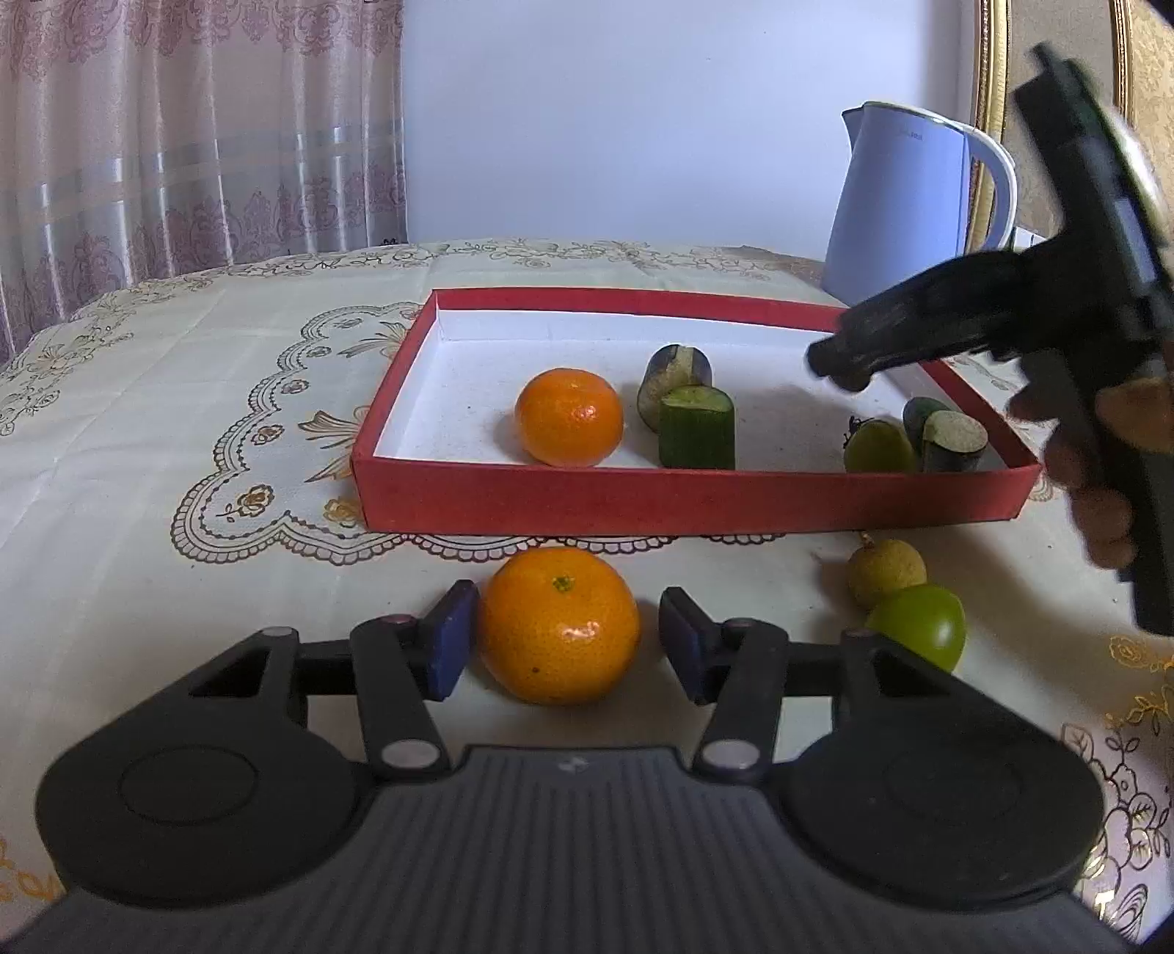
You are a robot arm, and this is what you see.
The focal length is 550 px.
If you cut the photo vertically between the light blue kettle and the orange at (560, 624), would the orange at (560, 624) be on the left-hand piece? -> yes
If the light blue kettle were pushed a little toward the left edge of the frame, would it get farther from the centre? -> no
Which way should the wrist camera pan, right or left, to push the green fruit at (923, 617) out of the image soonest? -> left
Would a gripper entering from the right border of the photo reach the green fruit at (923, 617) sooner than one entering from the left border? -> yes
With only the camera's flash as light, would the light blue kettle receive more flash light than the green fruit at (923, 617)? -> no
